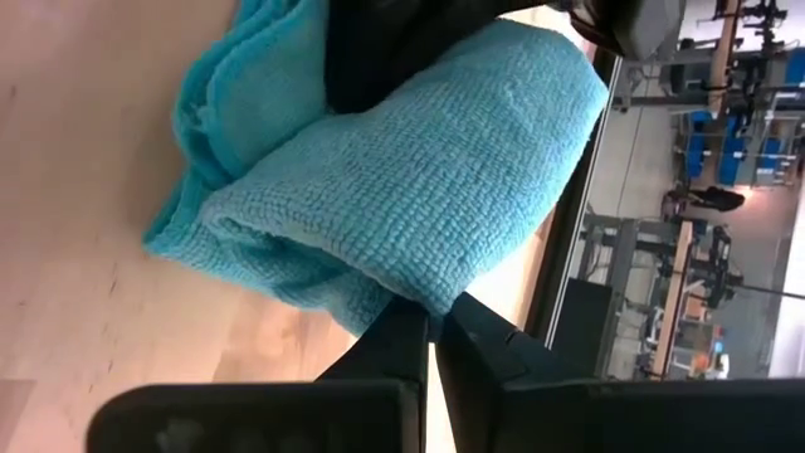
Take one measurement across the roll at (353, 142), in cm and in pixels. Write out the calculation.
Physical size ≈ 9.7 cm
Endpoints: (186, 76), (544, 218)
Size in pixels = √((544 − 186)² + (218 − 76)²) = 385 px
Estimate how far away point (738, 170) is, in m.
3.399
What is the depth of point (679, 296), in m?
2.355
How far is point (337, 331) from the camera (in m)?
0.165
